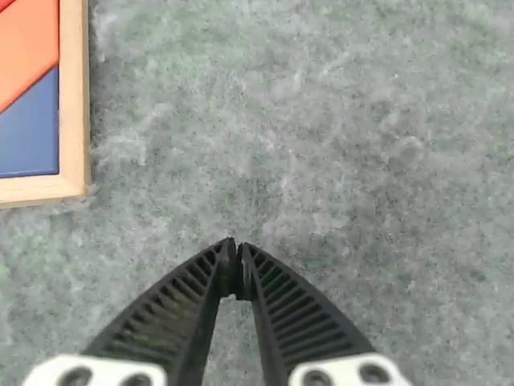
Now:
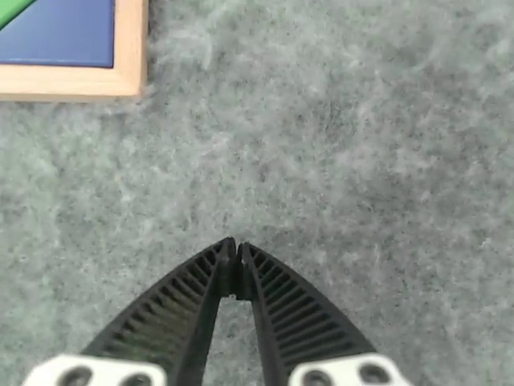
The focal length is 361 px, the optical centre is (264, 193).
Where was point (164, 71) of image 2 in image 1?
[106, 171]
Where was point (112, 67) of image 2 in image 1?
[57, 173]
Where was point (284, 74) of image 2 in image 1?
[214, 161]
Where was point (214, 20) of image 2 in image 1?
[147, 124]
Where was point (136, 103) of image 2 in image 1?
[81, 201]
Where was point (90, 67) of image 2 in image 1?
[37, 176]
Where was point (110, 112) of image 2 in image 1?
[57, 212]
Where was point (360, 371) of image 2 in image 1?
on the gripper
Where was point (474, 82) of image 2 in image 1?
[375, 149]
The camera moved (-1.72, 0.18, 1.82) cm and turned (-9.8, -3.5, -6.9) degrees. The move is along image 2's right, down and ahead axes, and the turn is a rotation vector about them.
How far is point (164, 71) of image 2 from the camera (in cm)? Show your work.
Same point in image 1: (106, 171)
Lens distortion: small
Without the rotation = (106, 171) rotated by (9.8, 3.5, 6.9) degrees = (135, 91)
Shift in x = 135 - 164 = -29 px
Pixels from centre = 135 - 264 = -129 px
Depth = (focal length * move right - pixels from centre * move ahead) / shift = (361 * (-1.72) - (-129) * 1.82) / (-29) = (-620.92 - (-234.78)) / (-29) = -386.14 / (-29) = 13.3 cm
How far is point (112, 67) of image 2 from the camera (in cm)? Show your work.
Same point in image 1: (57, 173)
Lens distortion: small
Without the rotation = (57, 173) rotated by (9.8, 3.5, 6.9) degrees = (87, 88)
Shift in x = 87 - 112 = -25 px
Pixels from centre = 87 - 264 = -177 px
Depth = (focal length * move right - pixels from centre * move ahead) / shift = (361 * (-1.72) - (-177) * 1.82) / (-25) = (-620.92 - (-322.14)) / (-25) = -298.78 / (-25) = 12.0 cm
